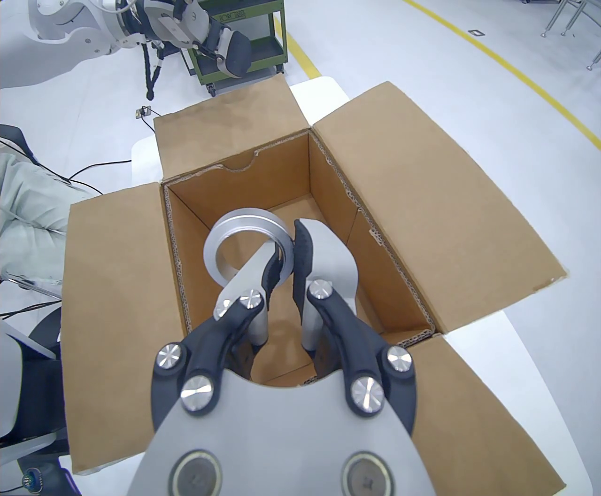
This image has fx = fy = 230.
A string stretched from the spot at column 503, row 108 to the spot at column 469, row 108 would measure 0.24 metres.
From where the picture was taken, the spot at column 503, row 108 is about 1.29 metres away.
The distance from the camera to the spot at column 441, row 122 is 1.29 metres.
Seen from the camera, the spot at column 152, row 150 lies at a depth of 0.57 metres.
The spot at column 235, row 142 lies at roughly 0.32 metres from the camera.
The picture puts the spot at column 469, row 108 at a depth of 1.32 metres.
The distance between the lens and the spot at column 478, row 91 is 1.37 metres.
